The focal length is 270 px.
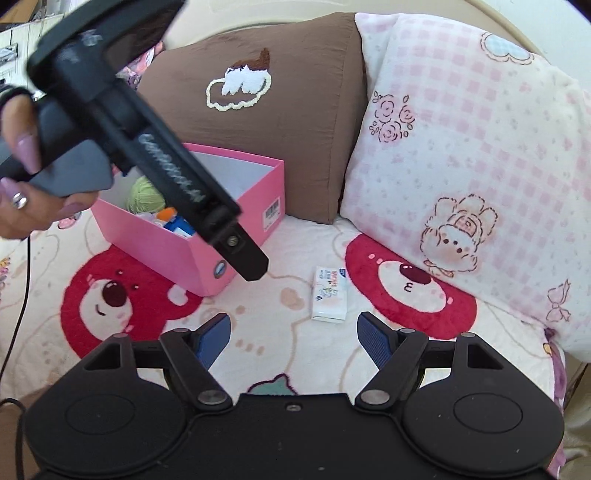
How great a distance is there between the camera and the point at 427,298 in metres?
0.354

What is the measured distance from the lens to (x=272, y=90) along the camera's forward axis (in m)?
0.376

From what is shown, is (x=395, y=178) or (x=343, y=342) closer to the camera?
(x=343, y=342)

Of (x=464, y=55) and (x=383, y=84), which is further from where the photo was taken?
(x=383, y=84)

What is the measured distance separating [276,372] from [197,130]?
44.1 cm

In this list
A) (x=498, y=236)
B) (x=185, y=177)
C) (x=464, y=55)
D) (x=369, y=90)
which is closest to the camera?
(x=185, y=177)

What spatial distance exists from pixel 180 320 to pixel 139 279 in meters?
0.105

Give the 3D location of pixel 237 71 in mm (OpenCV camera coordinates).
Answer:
(-98, -326, 399)

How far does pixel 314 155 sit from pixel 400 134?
0.449 ft

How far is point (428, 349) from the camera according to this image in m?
0.082

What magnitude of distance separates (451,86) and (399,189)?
0.169 metres

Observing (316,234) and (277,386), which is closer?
(277,386)

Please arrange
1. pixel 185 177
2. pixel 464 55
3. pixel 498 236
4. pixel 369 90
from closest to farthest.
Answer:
1. pixel 185 177
2. pixel 464 55
3. pixel 498 236
4. pixel 369 90

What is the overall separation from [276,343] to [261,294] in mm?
75

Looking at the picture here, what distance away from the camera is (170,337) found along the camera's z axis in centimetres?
8.5

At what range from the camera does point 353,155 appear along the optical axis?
0.409m

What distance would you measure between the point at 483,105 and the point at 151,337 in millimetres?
509

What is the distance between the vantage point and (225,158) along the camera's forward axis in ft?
1.450

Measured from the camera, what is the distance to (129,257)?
0.393 metres

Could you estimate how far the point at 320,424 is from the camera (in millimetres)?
50

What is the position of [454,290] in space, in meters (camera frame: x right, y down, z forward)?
(0.245, 0.051, 0.363)

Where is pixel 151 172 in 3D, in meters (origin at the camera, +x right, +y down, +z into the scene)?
(-0.055, -0.032, 0.094)

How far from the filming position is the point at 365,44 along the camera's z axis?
12.52 inches
